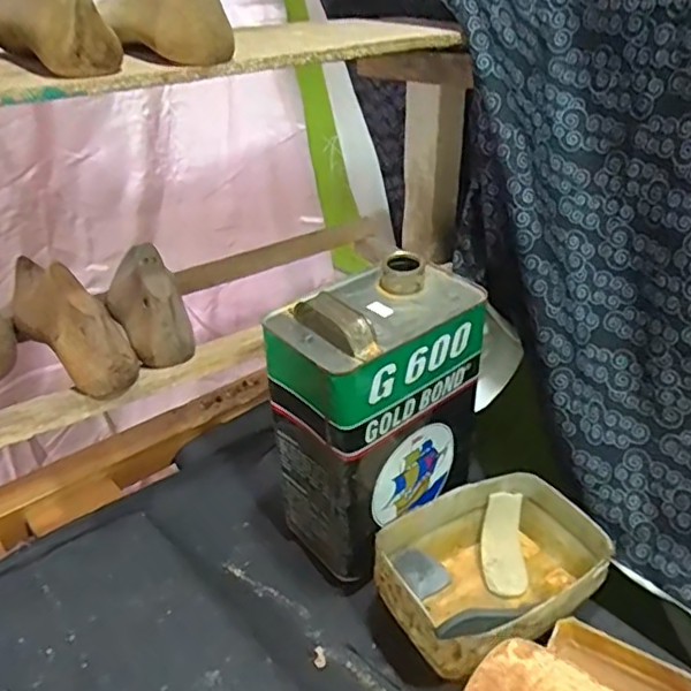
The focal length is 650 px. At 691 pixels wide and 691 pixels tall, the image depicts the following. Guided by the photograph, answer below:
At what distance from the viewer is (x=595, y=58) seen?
61.7cm

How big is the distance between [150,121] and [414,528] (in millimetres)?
782

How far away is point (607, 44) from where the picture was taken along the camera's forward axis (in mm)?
601

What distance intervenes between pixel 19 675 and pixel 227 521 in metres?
0.231

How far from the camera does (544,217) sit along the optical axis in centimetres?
60.9

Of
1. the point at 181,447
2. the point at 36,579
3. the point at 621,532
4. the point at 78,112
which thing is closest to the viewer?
the point at 36,579

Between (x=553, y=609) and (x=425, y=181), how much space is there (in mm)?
478

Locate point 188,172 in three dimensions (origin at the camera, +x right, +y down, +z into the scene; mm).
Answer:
(-258, -284, 1072)

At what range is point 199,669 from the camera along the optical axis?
51.0 centimetres

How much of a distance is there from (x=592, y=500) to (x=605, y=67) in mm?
414

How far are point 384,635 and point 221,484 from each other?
0.784 ft

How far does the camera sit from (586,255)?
64.6 centimetres

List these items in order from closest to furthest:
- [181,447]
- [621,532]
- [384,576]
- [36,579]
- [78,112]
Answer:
[384,576] → [36,579] → [621,532] → [181,447] → [78,112]

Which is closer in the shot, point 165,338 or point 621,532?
point 165,338

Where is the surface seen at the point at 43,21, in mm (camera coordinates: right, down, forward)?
(-195, -209, 422)

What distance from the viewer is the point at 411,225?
80.3cm

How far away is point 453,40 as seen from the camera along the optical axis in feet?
1.885

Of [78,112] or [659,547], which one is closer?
[659,547]

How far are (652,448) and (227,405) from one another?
1.558 ft

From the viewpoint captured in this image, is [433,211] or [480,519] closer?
[480,519]

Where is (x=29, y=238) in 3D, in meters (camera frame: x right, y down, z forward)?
(-0.459, -0.155, 0.949)

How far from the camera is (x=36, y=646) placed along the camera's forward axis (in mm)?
526

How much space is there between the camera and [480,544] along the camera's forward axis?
596mm
